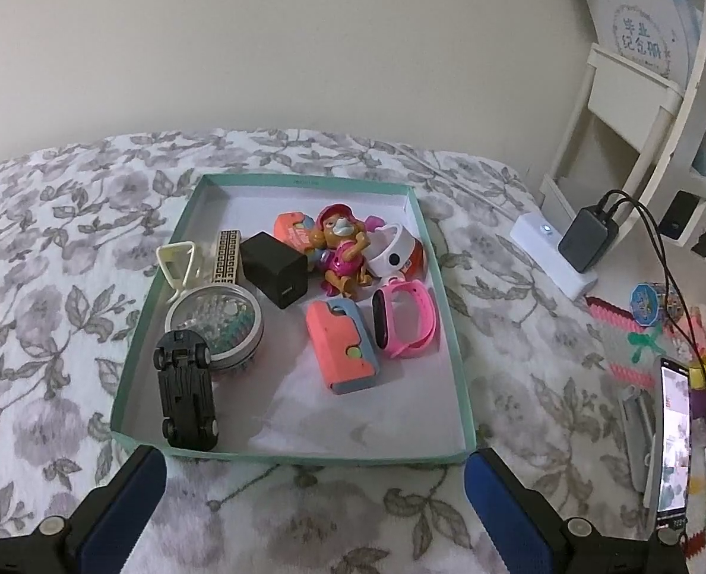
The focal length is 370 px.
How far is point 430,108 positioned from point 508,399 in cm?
44.7

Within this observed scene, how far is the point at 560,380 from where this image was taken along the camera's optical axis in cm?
28.4

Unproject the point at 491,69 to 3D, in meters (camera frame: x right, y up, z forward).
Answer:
(0.222, 0.344, 0.470)

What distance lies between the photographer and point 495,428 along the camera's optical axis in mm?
244

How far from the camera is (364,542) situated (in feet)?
0.587

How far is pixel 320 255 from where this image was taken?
0.993 ft

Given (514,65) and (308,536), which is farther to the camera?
(514,65)

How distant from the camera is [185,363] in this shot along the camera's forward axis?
193 mm

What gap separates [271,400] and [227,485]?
0.065 meters

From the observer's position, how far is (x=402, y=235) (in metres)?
0.297

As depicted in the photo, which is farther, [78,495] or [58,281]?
[58,281]

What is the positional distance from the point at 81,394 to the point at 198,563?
0.154m

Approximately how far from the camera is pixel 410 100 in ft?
1.679

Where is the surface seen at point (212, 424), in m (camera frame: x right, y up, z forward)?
(-0.081, -0.079, 0.191)

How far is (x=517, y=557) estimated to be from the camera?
65mm

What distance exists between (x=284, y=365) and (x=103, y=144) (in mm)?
531

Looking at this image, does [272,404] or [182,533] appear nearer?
[182,533]

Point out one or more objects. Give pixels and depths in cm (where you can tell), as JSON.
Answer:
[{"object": "teal tray", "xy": [295, 454]}, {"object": "bead tin", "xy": [217, 322], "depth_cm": 24.0}]
